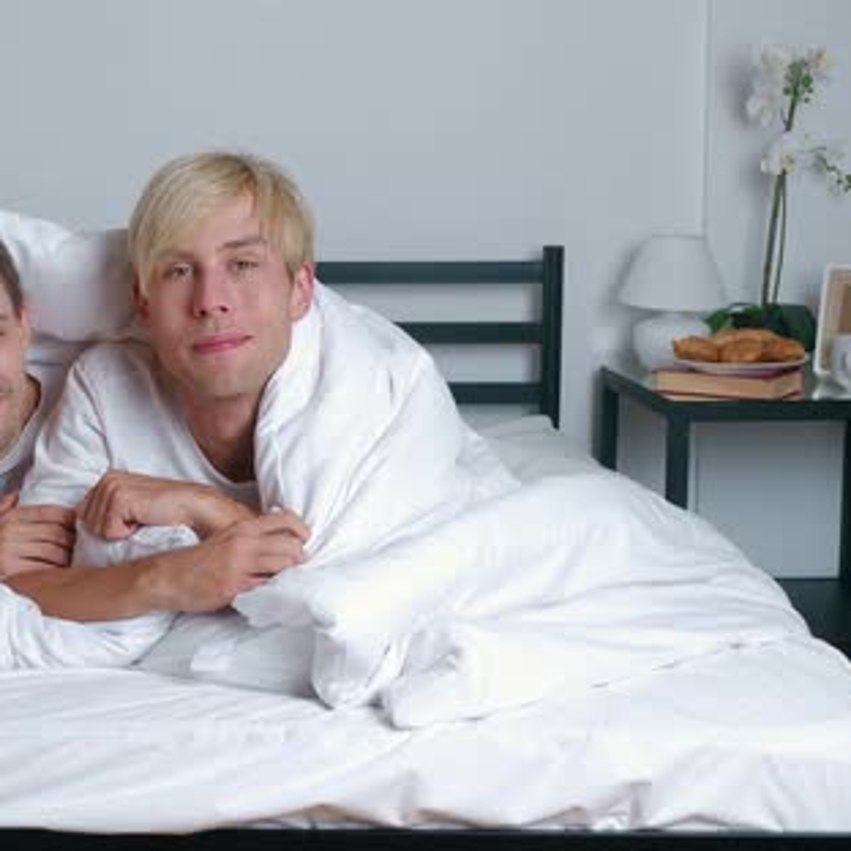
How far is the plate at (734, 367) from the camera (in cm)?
287.7
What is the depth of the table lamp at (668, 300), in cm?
309.6
